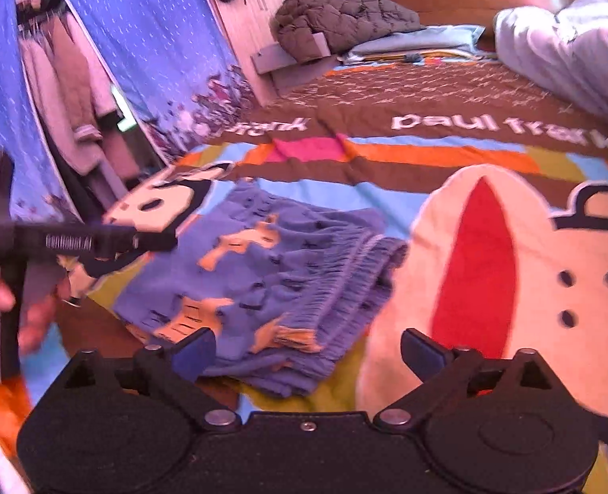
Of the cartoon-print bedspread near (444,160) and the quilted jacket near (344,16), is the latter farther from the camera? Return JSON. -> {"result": true}
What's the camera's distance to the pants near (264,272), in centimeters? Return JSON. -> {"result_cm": 20.8}
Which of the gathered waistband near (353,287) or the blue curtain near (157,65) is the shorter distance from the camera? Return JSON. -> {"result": "gathered waistband"}
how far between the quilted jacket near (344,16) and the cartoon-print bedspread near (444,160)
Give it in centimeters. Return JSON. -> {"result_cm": 128.4}
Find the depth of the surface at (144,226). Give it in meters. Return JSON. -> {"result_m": 0.396}
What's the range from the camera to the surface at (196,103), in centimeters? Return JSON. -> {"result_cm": 105.6}
